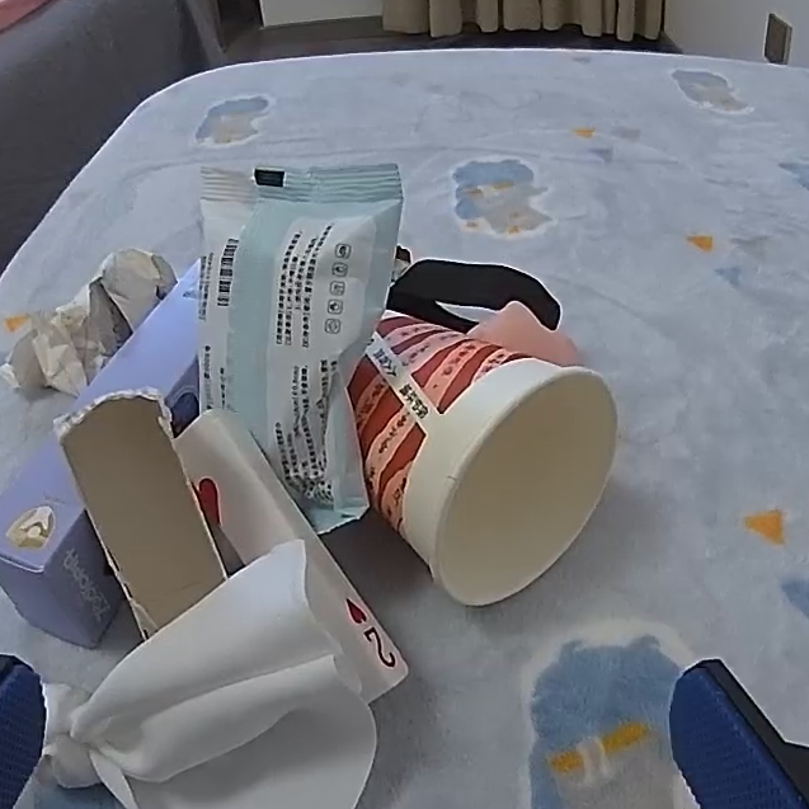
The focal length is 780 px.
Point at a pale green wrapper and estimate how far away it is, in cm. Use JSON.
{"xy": [296, 320], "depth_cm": 20.4}
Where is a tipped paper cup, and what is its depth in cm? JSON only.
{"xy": [485, 461], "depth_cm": 19.2}
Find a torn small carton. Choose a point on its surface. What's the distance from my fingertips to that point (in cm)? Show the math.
Where the fingertips would meet: pixel (366, 661), depth: about 12.9 cm
Torn small carton: pixel (141, 512), depth: about 18.3 cm
Ahead = object depth - fingertip depth = 18.3 - 12.9 = 5.4 cm
Right of the fingertips: about -5.4 cm
Down from the fingertips: about -2.1 cm
Distance = sqrt(ahead^2 + right^2 + down^2) = sqrt(5.4^2 + (-5.4)^2 + (-2.1)^2) = 7.9 cm
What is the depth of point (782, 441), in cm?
25.7
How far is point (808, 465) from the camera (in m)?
0.248
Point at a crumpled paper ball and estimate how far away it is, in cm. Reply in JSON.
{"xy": [86, 333], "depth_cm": 27.5}
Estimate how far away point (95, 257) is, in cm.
38.8
